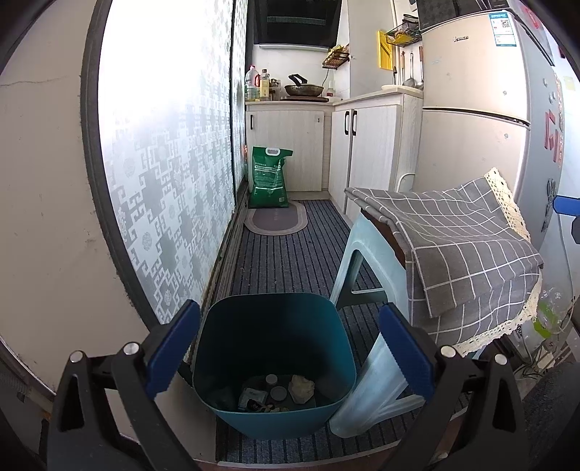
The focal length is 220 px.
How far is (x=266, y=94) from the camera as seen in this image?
130.3 centimetres

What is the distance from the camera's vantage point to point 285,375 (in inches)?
19.79

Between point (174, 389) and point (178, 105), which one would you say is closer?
point (174, 389)

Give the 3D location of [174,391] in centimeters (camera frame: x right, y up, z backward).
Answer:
(-16.3, -21.7, -23.4)

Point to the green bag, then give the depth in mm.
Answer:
[269, 178], 1426 mm

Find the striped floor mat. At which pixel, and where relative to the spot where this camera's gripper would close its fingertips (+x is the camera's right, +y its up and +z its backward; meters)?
(290, 261), offset (0.009, -0.059, -0.840)

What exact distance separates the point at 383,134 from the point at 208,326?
0.817m

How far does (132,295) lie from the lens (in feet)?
0.712

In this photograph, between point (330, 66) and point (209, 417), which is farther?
point (330, 66)

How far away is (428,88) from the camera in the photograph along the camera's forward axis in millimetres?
468

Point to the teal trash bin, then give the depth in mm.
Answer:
(272,417), 207 mm

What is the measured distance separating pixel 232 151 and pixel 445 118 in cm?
92.4

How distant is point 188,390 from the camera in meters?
0.285

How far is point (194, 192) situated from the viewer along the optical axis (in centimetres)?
51.8

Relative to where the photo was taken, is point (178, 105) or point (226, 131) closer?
point (178, 105)

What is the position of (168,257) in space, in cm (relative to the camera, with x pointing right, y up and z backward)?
(-22.1, -3.2, -37.0)

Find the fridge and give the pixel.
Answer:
(471, 109)

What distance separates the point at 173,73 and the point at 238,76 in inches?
47.36

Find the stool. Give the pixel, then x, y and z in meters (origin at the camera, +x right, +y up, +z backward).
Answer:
(366, 391), at (0.129, -0.251, -0.289)

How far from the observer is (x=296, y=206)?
1530mm

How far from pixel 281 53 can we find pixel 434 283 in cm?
208.8

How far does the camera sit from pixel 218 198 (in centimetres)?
77.4
